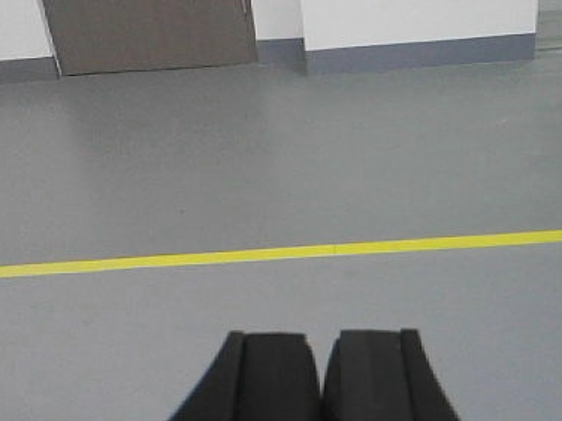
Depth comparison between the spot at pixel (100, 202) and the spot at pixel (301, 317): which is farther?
the spot at pixel (100, 202)
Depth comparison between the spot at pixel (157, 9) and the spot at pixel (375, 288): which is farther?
the spot at pixel (157, 9)
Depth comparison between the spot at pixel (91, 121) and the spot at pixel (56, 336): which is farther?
the spot at pixel (91, 121)
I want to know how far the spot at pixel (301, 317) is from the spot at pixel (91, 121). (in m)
approximately 1.54 meters
